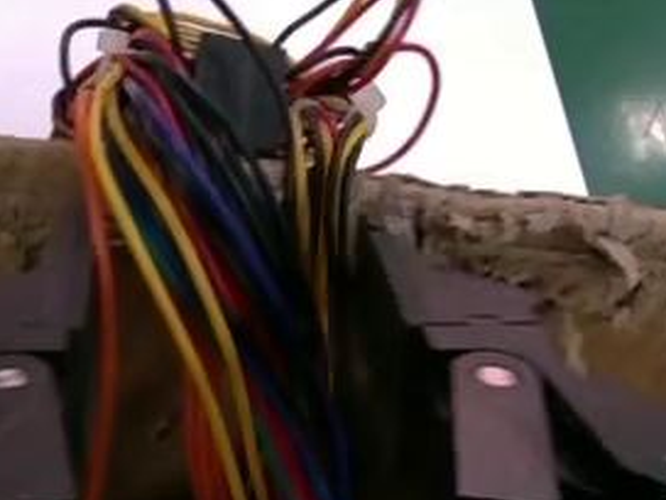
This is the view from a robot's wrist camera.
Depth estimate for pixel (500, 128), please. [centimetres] About 56.5 cm from the camera.
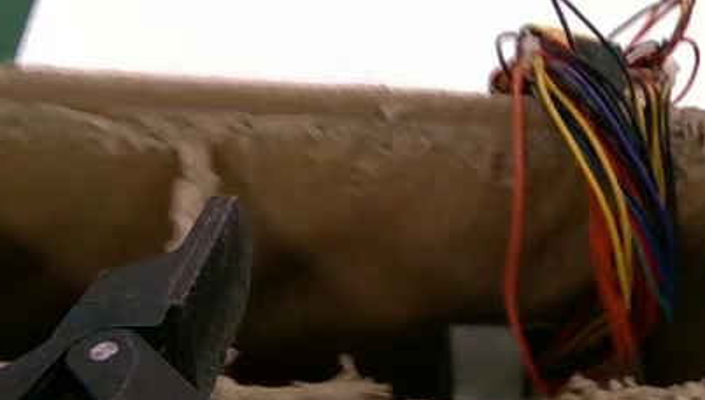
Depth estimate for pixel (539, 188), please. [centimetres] About 24.9 cm from the camera.
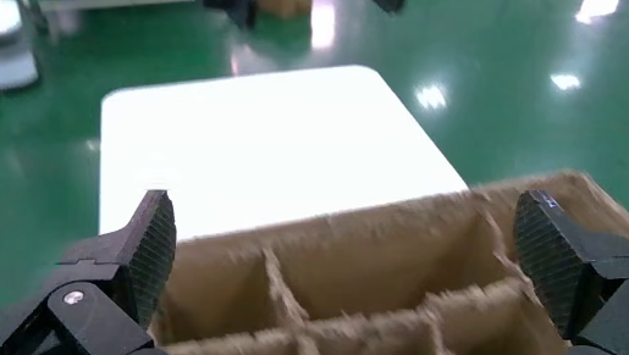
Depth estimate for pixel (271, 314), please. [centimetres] About 41.9 cm from the camera.
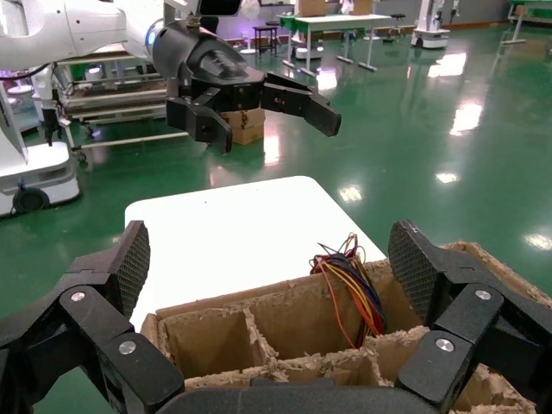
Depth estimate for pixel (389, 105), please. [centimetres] About 356.8 cm from the camera.
